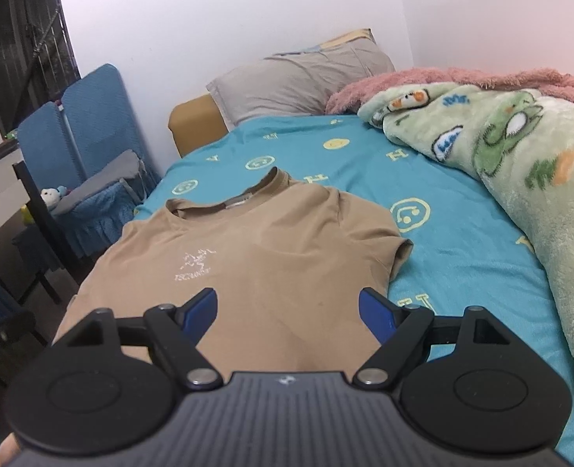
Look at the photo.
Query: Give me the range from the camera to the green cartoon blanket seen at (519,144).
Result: 26.7 cm
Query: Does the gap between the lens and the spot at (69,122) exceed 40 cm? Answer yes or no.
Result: yes
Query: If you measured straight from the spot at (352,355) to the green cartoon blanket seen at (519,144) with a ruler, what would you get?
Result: 32.1 cm
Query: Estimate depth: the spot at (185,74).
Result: 105.2 cm
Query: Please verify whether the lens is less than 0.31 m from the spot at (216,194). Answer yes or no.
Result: no
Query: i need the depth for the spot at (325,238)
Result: 36.0 cm
